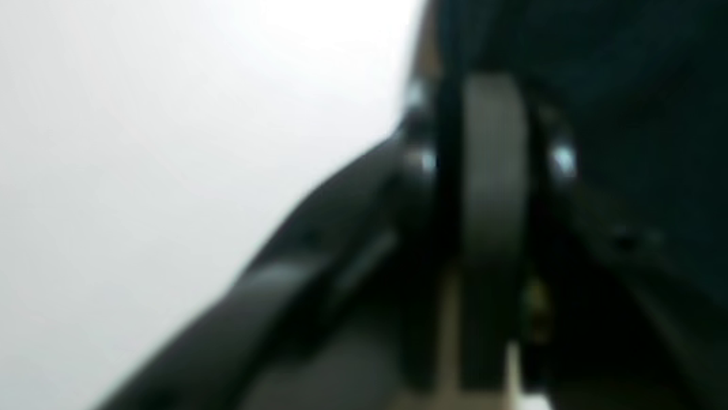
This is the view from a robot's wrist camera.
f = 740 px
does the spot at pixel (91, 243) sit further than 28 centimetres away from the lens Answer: Nope
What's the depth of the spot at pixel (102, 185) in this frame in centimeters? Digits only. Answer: 11.8
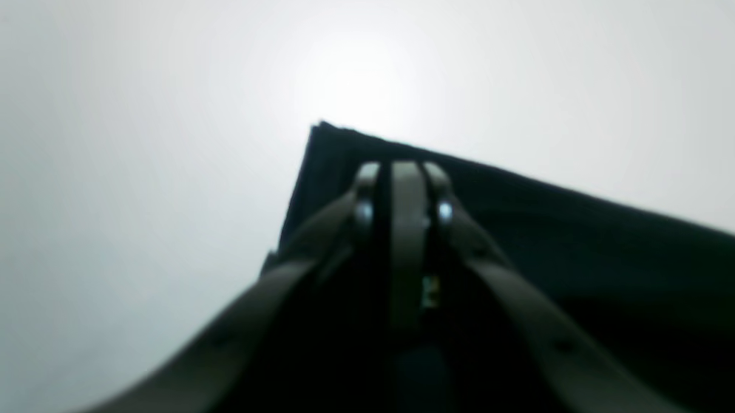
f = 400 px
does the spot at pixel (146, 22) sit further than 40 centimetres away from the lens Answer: Nope
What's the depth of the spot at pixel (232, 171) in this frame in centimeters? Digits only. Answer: 18.6
